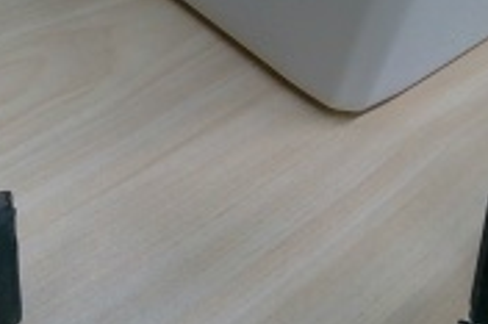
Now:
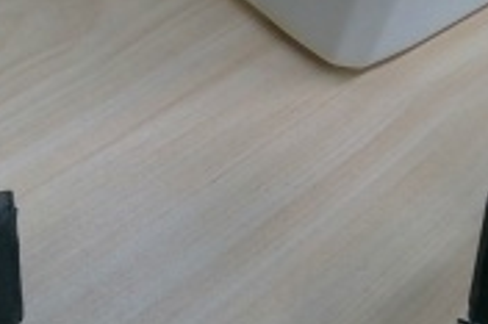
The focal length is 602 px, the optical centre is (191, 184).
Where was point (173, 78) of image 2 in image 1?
[183, 120]
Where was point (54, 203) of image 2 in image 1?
[74, 232]
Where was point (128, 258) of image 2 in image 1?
[142, 284]
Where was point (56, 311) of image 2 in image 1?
out of view
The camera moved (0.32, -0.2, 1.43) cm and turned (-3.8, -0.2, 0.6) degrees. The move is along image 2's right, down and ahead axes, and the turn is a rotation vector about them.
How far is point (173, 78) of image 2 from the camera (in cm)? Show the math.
In image 1: (183, 120)
Lens distortion: small
Corrected for the turn = (183, 120) rotated by (3.8, 0.2, -0.6) degrees = (184, 79)
Shift in x = 184 - 173 = 11 px
Pixels from centre = 184 - 191 = -7 px
Depth = (focal length · move right - pixels from centre · move ahead) / shift = (602 · 0.32 - (-7) · 1.43) / 11 = (192.64 - (-10.01)) / 11 = 202.65 / 11 = 18.4 cm
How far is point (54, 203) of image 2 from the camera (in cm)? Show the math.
In image 1: (74, 232)
Lens distortion: small
Corrected for the turn = (74, 232) rotated by (3.8, 0.2, -0.6) degrees = (77, 193)
Shift in x = 77 - 54 = 23 px
Pixels from centre = 77 - 191 = -114 px
Depth = (focal length · move right - pixels from centre · move ahead) / shift = (602 · 0.32 - (-114) · 1.43) / 23 = (192.64 - (-163.02)) / 23 = 355.66 / 23 = 15.5 cm
